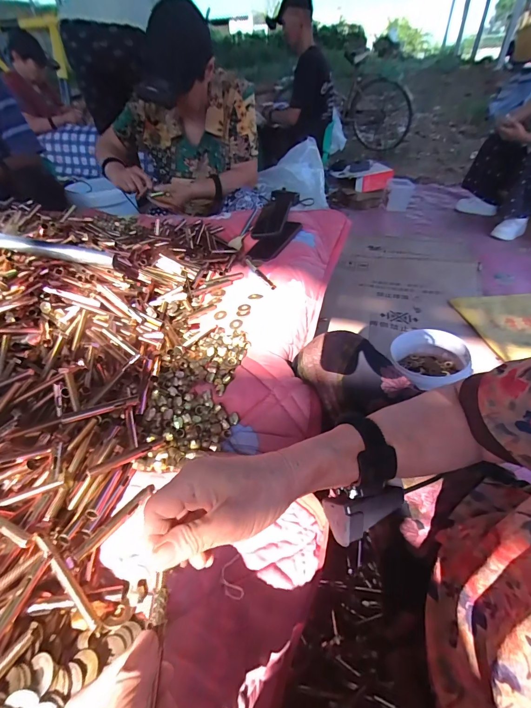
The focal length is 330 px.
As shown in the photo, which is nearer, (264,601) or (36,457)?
(264,601)

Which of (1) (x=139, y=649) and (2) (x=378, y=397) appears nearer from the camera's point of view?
(1) (x=139, y=649)

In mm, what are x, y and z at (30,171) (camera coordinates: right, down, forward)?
(-1035, -806, 1447)

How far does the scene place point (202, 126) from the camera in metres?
1.13

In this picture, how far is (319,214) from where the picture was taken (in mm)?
967

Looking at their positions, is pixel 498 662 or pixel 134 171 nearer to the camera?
pixel 498 662

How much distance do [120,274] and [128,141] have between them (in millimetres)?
927

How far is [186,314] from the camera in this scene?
0.61 m

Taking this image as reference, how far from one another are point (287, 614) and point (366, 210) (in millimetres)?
2678

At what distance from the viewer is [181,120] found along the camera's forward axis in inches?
43.62

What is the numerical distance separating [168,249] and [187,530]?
2.030 feet

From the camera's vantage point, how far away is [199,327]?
59.2cm

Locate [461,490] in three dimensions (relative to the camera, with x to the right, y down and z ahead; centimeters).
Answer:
(23.2, 16.1, 38.9)

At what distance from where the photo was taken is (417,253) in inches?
71.77

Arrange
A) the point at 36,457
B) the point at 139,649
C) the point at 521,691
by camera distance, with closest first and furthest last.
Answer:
the point at 139,649
the point at 521,691
the point at 36,457

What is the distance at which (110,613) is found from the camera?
0.28 meters

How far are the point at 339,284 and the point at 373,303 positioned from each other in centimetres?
18.9

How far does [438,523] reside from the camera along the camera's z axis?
382 mm

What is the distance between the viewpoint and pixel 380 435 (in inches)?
11.34

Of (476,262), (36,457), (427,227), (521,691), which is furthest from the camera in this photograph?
(427,227)

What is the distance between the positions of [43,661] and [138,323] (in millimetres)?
407

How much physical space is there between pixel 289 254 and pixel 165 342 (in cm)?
36.2

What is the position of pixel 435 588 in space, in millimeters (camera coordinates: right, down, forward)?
(170, 235, 329)
